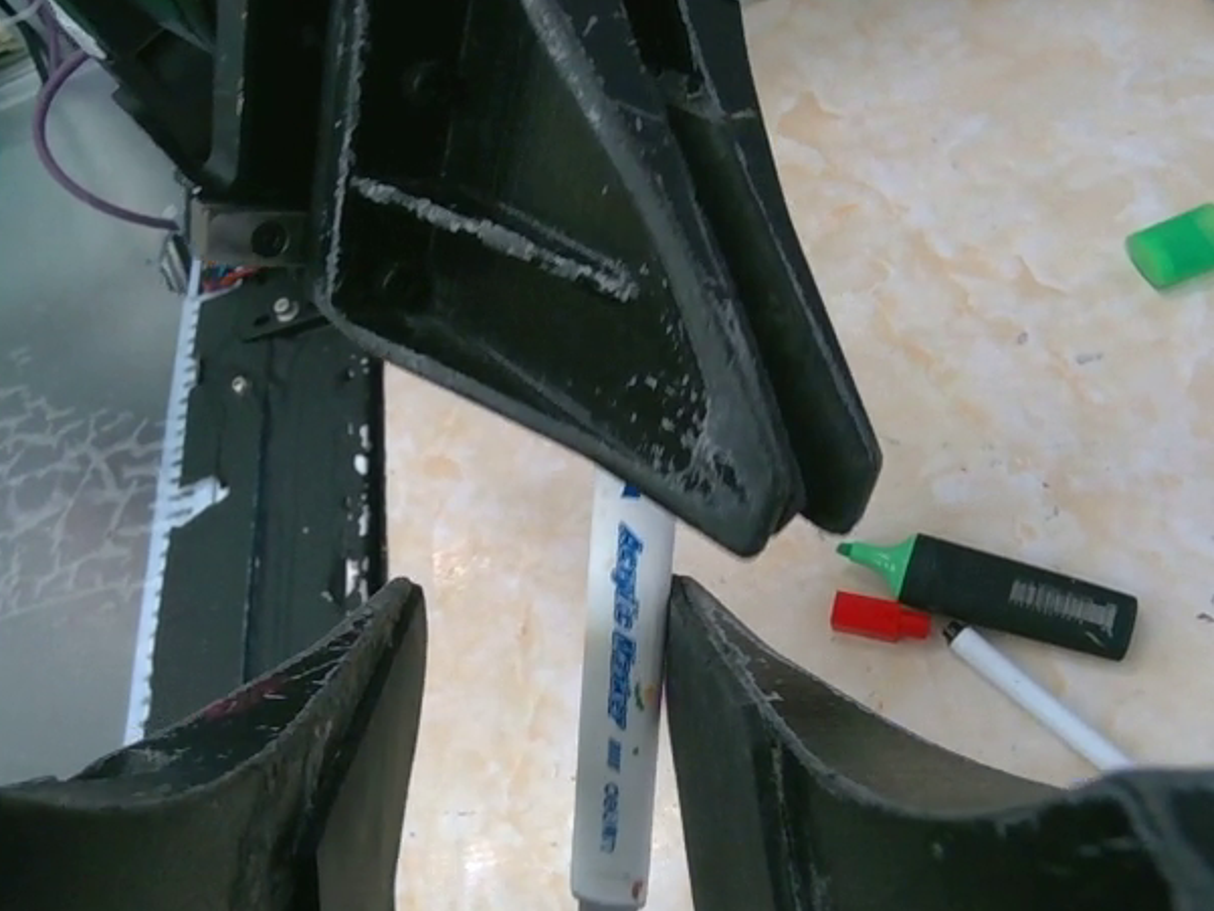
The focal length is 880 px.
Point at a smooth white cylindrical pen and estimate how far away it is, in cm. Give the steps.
Location: (629, 572)
Opposite edges: (582, 697), (659, 702)
Size in the image = sqrt((659 - 582)**2 + (702 - 697)**2) = 77 px
Actual size ~ 1.2 cm
Depth = focal length * actual size / size in the image = 880 * 1.2 / 77 = 13.7 cm
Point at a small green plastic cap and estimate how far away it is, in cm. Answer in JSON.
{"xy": [1176, 249], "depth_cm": 33.9}
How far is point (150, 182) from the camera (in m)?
0.612
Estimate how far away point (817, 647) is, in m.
0.329
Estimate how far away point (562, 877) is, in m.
0.322
